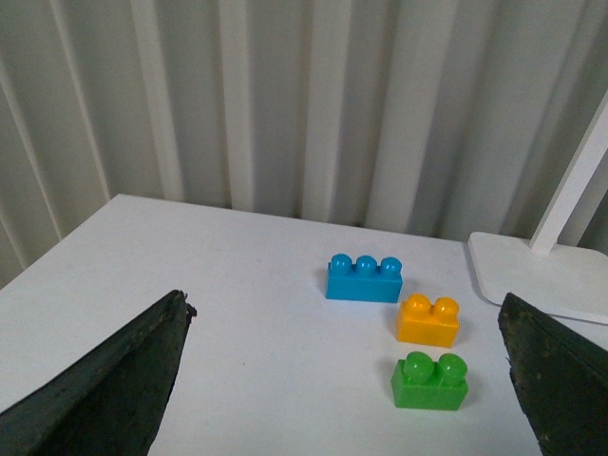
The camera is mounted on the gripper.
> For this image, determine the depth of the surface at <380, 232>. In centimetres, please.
67.3cm.
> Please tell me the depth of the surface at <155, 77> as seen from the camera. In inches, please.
24.1in.
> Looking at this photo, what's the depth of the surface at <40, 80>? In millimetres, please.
670mm.
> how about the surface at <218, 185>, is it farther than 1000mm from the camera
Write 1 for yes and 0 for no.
0
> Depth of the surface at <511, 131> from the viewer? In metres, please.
0.590m.
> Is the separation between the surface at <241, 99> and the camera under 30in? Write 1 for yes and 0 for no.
1
